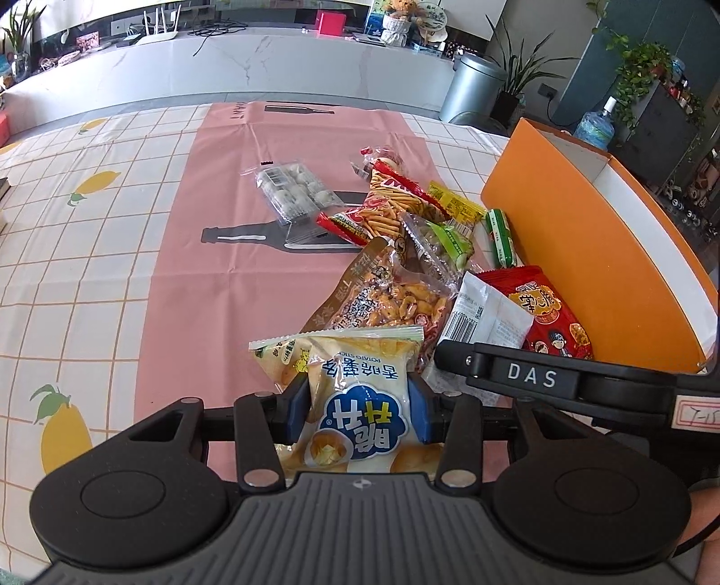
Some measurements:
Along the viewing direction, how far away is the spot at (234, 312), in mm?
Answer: about 217 mm
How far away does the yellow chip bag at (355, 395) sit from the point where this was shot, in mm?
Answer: about 129 mm
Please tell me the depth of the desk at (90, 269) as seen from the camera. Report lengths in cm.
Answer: about 20.6 cm
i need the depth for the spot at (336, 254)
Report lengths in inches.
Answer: about 10.5 in
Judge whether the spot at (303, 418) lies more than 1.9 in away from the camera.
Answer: yep
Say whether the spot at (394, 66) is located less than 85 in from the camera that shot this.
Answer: yep
